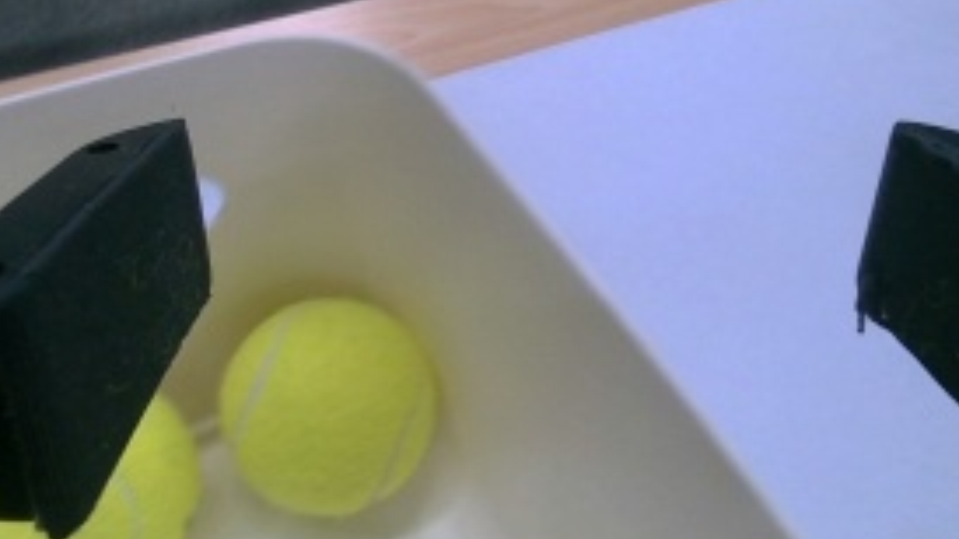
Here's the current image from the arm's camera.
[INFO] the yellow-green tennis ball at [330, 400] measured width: 6.4 cm
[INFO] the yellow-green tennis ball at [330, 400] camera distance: 21.8 cm
